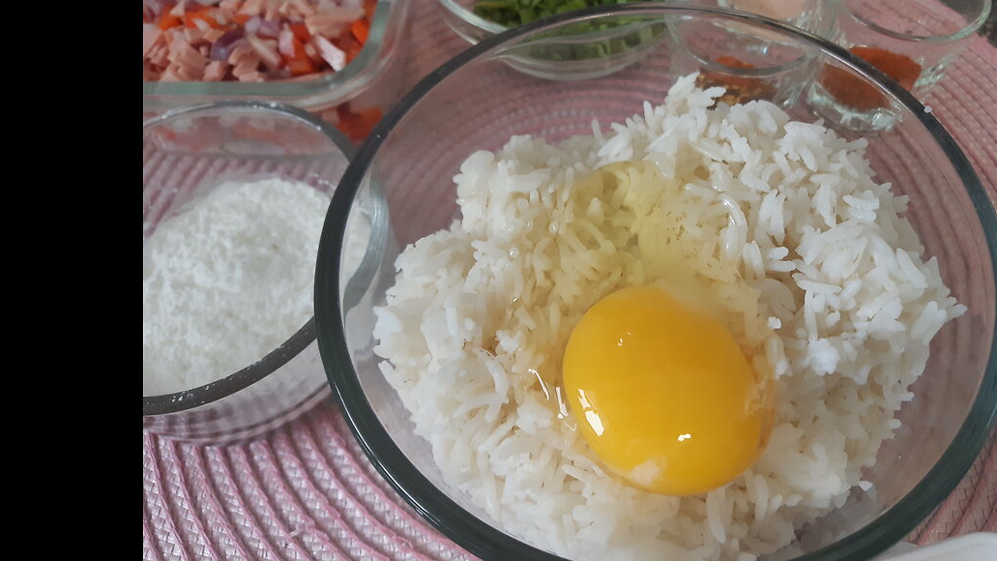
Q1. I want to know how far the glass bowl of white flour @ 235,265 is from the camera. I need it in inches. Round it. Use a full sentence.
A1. The distance between the lens and the glass bowl of white flour @ 235,265 is 11 in.

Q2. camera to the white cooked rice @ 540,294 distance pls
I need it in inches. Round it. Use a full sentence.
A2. The range from the camera to the white cooked rice @ 540,294 is 9 in.

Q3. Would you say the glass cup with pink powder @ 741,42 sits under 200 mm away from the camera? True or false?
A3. false

